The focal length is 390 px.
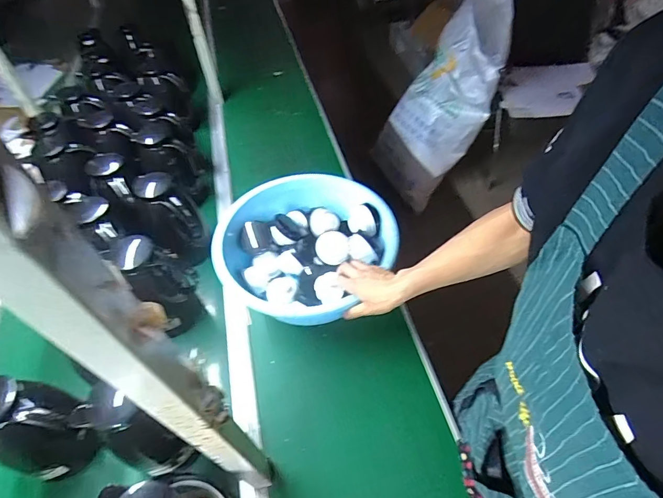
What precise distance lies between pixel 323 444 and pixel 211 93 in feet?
3.913

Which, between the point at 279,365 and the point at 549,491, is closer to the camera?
the point at 549,491

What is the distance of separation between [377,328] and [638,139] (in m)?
0.630

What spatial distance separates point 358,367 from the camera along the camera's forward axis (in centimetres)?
77.1

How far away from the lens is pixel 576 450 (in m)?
0.254

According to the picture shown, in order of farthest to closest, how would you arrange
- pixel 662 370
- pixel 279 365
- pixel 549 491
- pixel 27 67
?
pixel 27 67 → pixel 279 365 → pixel 549 491 → pixel 662 370

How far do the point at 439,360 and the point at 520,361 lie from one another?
354 mm

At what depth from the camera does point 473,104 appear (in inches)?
72.07

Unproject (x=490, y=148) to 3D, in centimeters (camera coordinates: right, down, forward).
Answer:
(82.7, -52.3, 203.4)

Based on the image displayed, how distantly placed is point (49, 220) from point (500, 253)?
0.485 metres

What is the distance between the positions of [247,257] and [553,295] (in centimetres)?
65.7

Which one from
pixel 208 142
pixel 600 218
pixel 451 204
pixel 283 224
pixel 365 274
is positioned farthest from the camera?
pixel 451 204

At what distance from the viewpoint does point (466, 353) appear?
0.722 m

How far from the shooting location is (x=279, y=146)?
56.59 inches

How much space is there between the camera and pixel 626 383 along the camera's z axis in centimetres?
21.0

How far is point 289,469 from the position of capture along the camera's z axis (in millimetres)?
654

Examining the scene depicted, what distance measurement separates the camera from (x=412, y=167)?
214.3 cm

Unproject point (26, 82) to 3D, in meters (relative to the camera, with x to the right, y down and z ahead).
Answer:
(-1.212, -0.661, 1.558)

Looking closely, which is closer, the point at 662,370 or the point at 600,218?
the point at 662,370

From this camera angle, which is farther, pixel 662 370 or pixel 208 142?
pixel 208 142

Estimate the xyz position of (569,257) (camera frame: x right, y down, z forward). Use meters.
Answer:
(0.178, 0.006, 0.293)

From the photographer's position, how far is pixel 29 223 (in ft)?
0.509

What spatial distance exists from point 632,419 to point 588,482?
6.6 centimetres
